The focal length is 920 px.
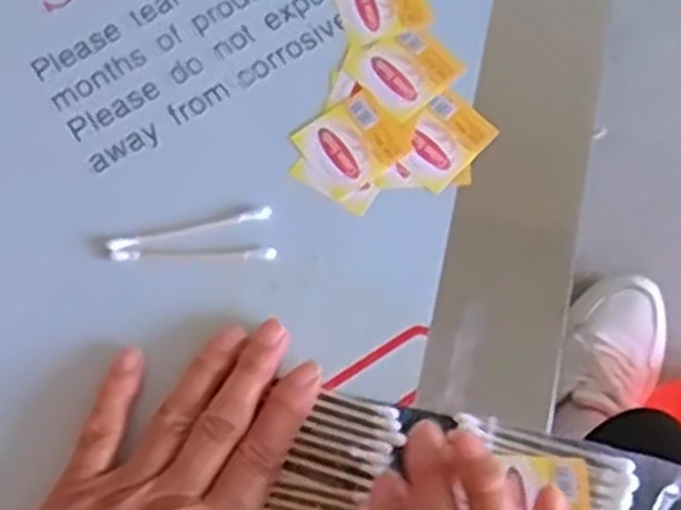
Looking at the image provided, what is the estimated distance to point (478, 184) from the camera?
415 millimetres

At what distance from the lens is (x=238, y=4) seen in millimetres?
445

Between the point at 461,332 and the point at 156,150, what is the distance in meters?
0.163

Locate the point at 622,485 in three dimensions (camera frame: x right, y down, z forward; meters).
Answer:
(0.112, 0.092, 0.365)

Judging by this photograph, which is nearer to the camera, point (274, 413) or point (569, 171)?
point (274, 413)

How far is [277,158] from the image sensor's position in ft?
1.376

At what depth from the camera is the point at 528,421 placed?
1.253ft

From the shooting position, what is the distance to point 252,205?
414 mm

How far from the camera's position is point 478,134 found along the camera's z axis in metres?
0.422

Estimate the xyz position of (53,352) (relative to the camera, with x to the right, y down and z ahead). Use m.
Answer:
(-0.124, 0.042, 0.398)

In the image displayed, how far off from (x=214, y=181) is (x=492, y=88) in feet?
0.445

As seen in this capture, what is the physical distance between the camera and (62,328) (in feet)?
1.313

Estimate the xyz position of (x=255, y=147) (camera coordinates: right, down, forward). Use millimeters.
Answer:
(-39, -50, 421)

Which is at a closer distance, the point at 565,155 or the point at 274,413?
the point at 274,413

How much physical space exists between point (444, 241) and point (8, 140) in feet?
0.676

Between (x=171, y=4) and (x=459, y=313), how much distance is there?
204 mm

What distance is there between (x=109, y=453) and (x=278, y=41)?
0.674ft

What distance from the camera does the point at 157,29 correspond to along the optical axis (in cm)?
44.1

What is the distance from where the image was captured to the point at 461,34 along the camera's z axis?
435 mm

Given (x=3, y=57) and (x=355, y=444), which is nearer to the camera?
(x=355, y=444)
